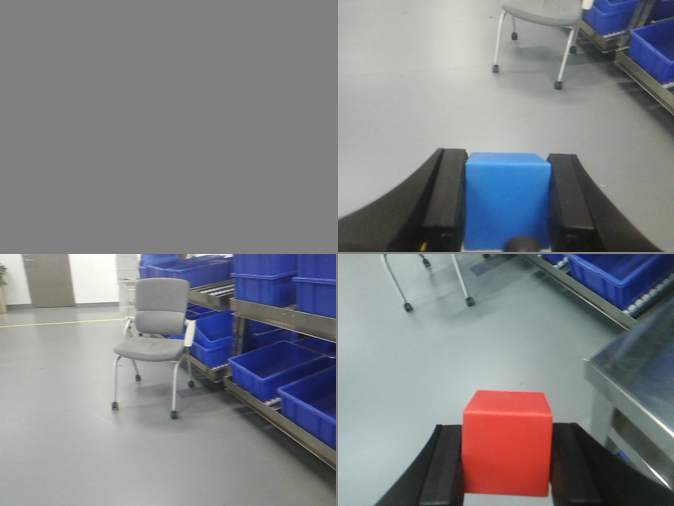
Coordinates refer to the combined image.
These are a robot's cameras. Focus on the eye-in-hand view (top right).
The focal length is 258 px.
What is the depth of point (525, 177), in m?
0.108
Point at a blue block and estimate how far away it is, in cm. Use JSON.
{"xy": [507, 199], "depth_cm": 11.0}
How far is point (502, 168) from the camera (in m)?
0.107
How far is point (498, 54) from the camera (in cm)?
195.4
